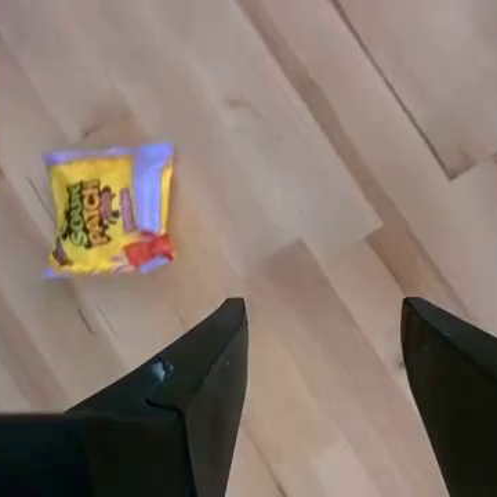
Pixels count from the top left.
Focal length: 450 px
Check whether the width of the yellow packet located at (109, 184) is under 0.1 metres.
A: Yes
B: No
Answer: A
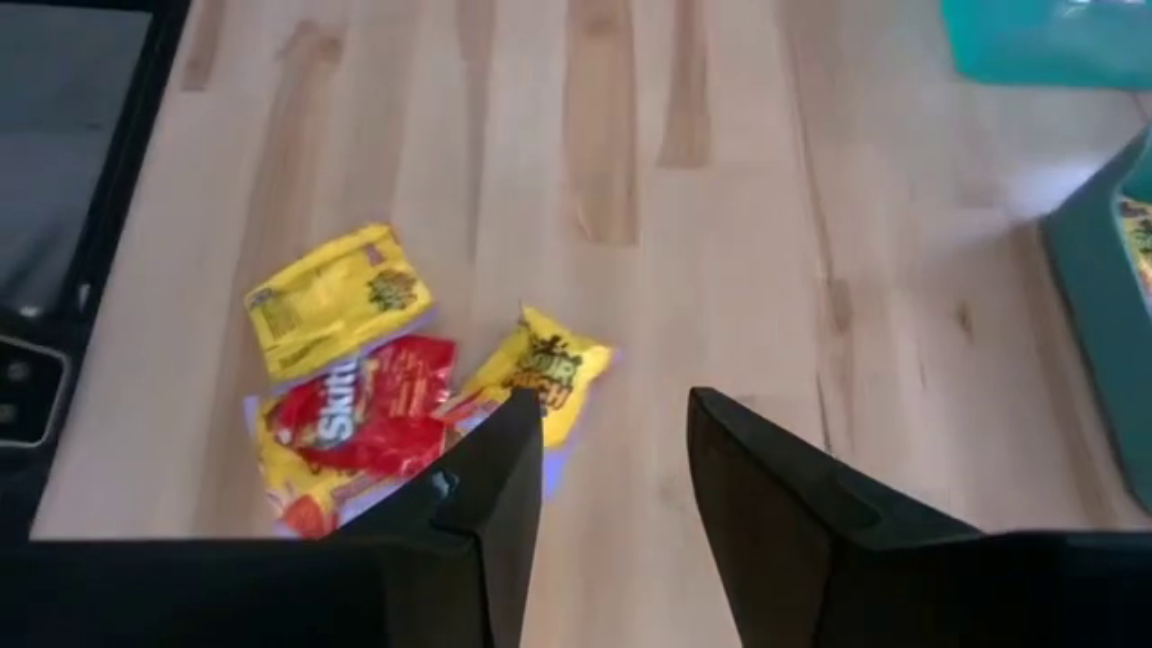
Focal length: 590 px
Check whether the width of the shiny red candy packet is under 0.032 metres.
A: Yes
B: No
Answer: B
